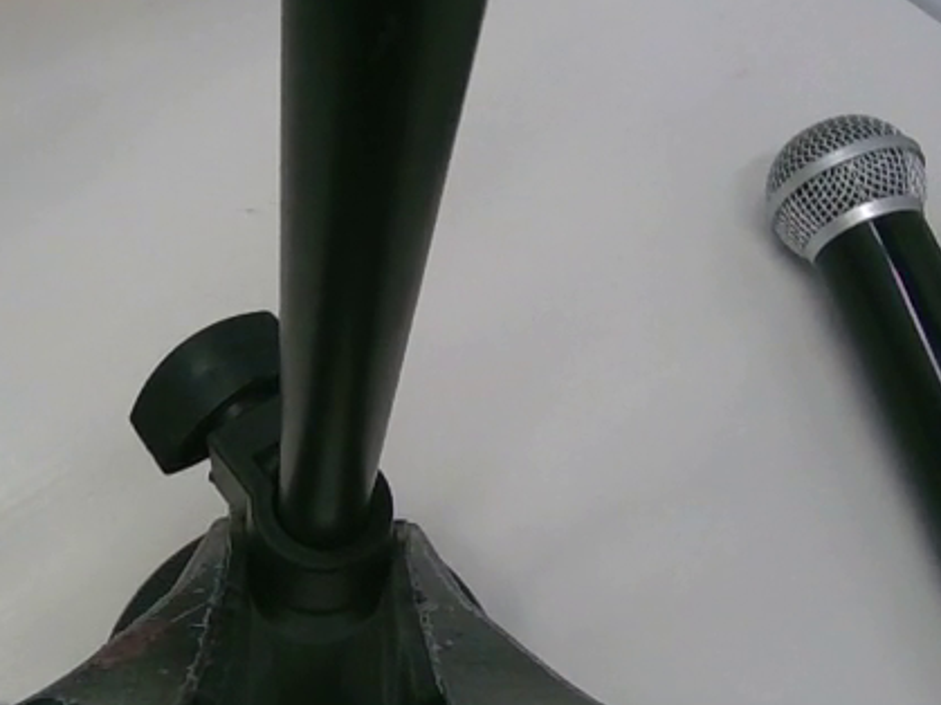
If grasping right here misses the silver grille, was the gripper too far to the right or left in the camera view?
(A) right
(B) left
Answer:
B
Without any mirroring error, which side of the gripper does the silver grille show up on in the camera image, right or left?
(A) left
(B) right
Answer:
B
